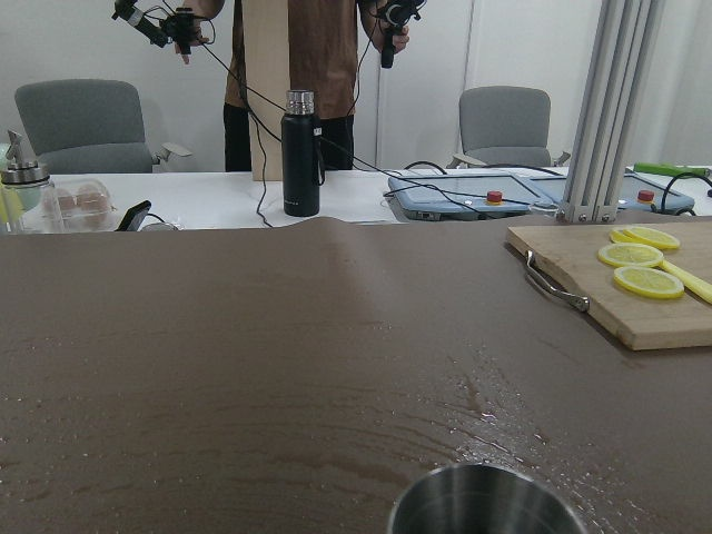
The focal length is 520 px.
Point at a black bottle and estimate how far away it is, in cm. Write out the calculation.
Location: (300, 122)
Endpoints: (283, 153), (317, 153)
Apparent span = 317 - 283 = 34 px
True span ≈ 6.4 cm
Depth = focal length · true span / apparent span = 520 · 6.4 / 34 = 97.9 cm
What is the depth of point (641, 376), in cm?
37.8
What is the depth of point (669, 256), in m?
0.54
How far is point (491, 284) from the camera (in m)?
0.51
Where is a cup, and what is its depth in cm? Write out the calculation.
Location: (461, 497)
Endpoints: (398, 498), (557, 498)
Apparent span = 557 - 398 = 159 px
True span ≈ 4.1 cm
Depth = focal length · true span / apparent span = 520 · 4.1 / 159 = 13.4 cm
